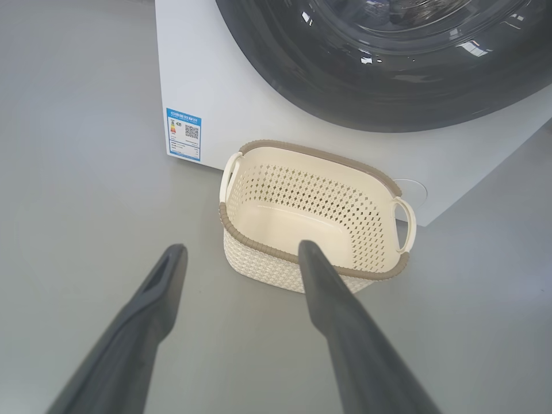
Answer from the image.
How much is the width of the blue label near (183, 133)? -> 6.6 cm or so.
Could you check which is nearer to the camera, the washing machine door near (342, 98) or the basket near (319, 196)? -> The washing machine door is closer.
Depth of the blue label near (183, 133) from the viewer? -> 51.6 cm from the camera.
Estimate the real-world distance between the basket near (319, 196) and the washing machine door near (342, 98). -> 21.7 cm or so.
